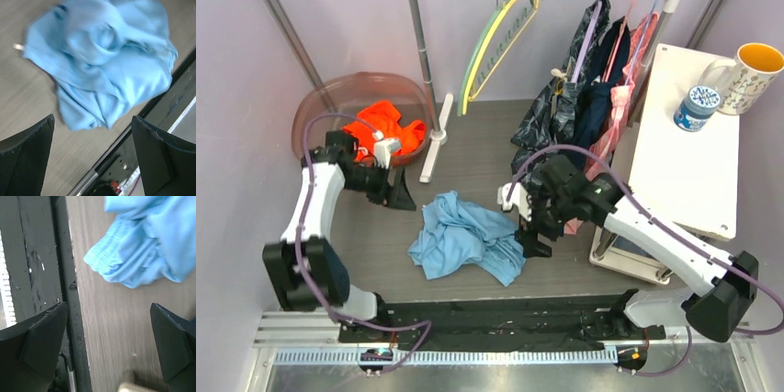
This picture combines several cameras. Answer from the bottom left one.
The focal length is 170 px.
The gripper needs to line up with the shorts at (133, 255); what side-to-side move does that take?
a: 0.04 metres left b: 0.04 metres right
b: 0.04 metres right
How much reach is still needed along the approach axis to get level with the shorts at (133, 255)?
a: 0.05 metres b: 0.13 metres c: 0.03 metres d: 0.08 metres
b: 0.13 metres
